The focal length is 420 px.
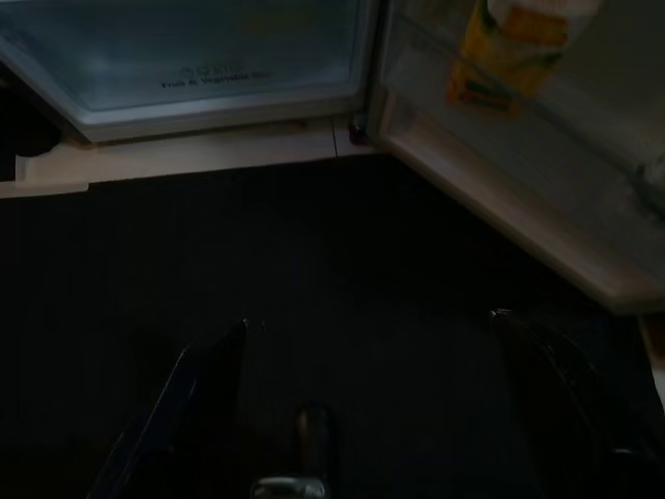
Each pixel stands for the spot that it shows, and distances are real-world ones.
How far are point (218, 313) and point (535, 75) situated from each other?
434mm

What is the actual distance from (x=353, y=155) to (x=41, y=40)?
0.379m

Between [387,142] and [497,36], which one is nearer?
[497,36]

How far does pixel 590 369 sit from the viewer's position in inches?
2.90

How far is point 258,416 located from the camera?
518 millimetres

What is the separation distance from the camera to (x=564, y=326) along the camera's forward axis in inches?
20.65

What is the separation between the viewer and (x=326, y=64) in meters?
0.522

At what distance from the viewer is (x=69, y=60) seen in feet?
1.568

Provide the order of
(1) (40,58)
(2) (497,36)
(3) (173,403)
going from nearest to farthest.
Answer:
1. (3) (173,403)
2. (2) (497,36)
3. (1) (40,58)

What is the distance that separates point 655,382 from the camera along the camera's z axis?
1.684 ft

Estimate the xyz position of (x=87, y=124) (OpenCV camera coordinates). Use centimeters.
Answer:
(-31.1, -15.6, 53.5)

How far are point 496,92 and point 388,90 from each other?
5.95 inches

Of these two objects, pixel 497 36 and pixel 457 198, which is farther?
pixel 457 198

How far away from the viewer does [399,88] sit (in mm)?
401

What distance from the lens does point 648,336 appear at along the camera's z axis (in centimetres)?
52.3

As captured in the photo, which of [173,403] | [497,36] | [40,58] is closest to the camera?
[173,403]

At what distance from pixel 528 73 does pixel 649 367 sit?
1.444 ft

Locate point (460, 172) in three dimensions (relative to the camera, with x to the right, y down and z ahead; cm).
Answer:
(15.1, -8.7, 48.8)

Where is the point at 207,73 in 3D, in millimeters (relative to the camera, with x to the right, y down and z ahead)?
(-148, -207, 500)

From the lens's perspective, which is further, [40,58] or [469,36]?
[40,58]

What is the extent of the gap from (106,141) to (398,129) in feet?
1.349

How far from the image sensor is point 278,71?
51.3 centimetres
